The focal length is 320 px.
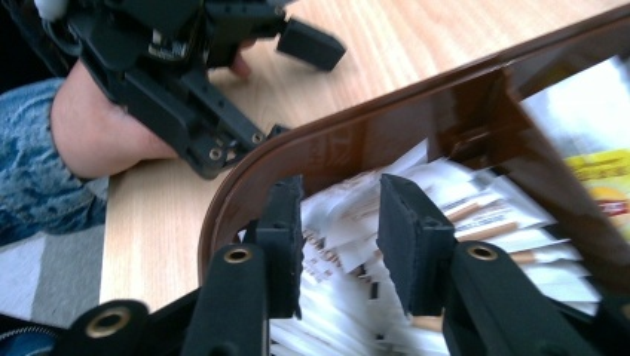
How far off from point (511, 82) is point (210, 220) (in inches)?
4.94

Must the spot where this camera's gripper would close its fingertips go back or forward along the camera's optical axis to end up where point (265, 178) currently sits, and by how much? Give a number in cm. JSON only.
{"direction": "forward", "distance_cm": 2.3}

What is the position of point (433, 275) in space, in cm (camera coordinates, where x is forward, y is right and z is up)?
(7.3, 2.7, -2.2)

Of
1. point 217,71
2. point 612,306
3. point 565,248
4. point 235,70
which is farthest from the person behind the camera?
point 217,71

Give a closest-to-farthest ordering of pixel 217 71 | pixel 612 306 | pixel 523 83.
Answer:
1. pixel 612 306
2. pixel 523 83
3. pixel 217 71

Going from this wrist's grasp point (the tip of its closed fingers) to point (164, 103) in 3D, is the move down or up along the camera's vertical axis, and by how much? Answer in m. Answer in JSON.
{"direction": "up", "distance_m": 0.038}

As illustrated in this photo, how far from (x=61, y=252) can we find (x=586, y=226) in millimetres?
1532

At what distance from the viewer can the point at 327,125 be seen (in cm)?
12.5

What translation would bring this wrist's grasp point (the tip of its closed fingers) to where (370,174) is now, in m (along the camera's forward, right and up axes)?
(0.035, 0.017, 0.008)

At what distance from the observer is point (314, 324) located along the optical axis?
109 millimetres

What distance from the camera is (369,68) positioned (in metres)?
0.215

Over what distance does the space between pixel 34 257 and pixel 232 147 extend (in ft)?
5.017

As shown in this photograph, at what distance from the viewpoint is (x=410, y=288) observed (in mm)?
75

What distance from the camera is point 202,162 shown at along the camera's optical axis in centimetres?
14.3

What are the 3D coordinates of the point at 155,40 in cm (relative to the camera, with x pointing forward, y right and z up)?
(13.9, -6.9, 6.0)

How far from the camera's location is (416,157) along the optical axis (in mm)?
150

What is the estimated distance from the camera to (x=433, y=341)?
7.9 cm

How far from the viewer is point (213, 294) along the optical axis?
0.057 metres

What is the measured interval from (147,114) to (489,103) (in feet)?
0.485

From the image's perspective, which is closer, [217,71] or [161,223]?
[161,223]

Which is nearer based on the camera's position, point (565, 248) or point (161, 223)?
point (565, 248)

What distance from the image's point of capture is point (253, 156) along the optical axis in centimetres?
12.7

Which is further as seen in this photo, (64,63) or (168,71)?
(64,63)

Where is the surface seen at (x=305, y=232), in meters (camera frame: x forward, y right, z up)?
(0.131, -0.004, -0.022)

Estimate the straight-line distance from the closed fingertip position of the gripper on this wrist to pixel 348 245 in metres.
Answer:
0.028

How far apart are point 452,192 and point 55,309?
56.04 inches

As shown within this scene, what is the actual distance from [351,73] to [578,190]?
149 millimetres
